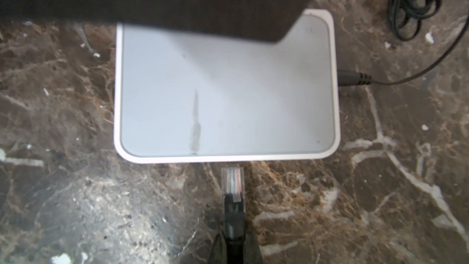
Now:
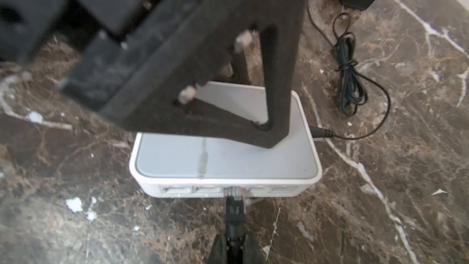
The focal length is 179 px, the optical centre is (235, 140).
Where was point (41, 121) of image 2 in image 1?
[3, 158]
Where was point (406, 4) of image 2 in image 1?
out of view
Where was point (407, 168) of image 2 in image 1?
out of view
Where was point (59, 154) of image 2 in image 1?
[33, 200]
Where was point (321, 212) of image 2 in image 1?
[375, 256]
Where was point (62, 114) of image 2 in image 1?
[28, 147]
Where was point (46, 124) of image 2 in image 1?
[11, 161]
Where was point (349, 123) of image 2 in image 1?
[425, 126]
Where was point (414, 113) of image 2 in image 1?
out of view
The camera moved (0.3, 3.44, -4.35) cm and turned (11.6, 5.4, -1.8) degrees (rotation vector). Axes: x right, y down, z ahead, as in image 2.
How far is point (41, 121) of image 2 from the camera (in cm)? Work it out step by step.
Same point in image 1: (3, 158)
Lens distortion: small
Corrected for the turn = (3, 158) rotated by (-11.6, -5.4, 1.8) degrees = (-62, 192)
Parallax in x = -62 - 41 = -103 px
Pixels from centre = -62 - 235 = -297 px
Depth = (focal length × move right - pixels from centre × move ahead) / parallax = (179 × 0.3 - (-297) × (-4.35)) / (-103) = (53.7 - 1291.95) / (-103) = -1238.25 / (-103) = 12.0 cm
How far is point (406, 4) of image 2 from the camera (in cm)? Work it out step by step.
Same point in image 1: out of view, so can't triangulate
Depth ≈ 23.1 cm
